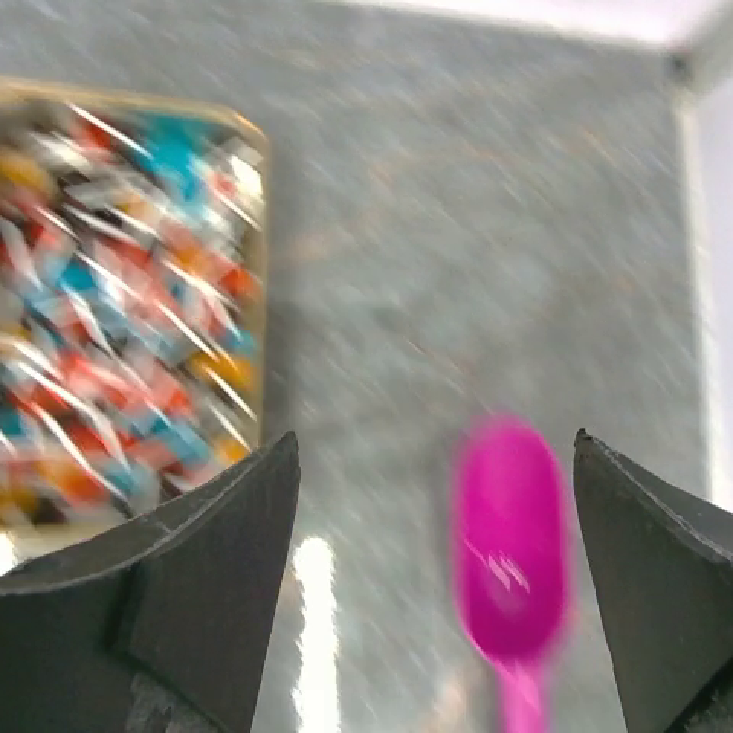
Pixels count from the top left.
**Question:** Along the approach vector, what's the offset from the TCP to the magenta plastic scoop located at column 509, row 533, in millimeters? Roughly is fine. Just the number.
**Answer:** 54

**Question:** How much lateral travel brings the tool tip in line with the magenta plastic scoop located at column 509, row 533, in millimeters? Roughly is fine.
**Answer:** right by 36

